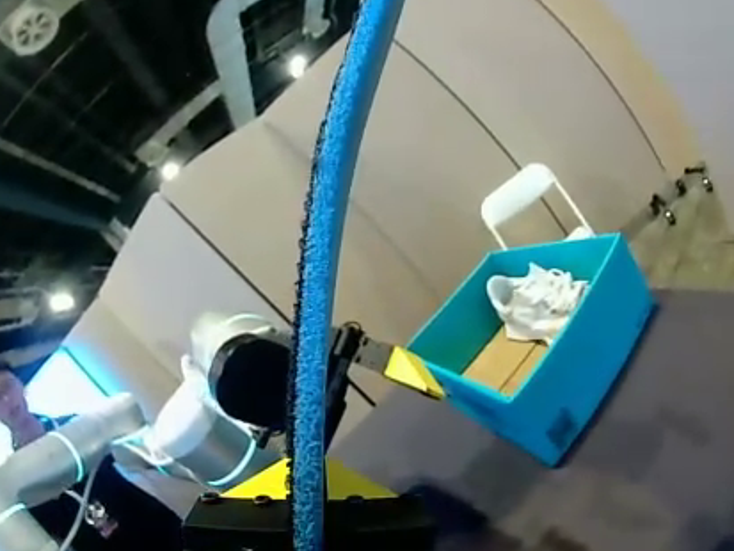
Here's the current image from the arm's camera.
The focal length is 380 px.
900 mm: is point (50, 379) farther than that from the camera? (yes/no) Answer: Yes
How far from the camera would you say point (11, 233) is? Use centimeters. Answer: Roughly 328.5 cm.
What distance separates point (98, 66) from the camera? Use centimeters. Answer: Roughly 299.2 cm from the viewpoint.
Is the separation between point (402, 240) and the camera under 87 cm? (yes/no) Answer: No
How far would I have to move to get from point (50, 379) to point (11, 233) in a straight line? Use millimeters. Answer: I get 3686 mm.
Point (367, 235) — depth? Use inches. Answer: About 75.1 in from the camera.
